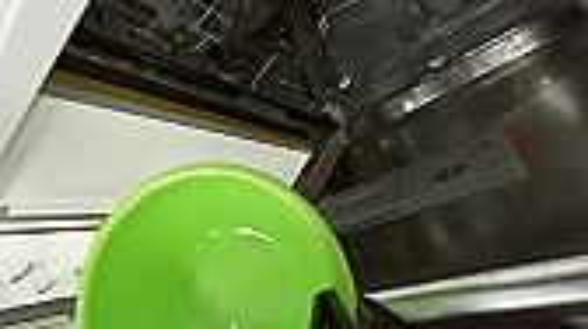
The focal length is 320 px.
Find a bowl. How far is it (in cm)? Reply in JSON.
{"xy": [218, 253], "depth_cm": 17.7}
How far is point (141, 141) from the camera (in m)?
0.53
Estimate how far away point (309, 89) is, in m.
0.77
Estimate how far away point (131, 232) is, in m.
0.15
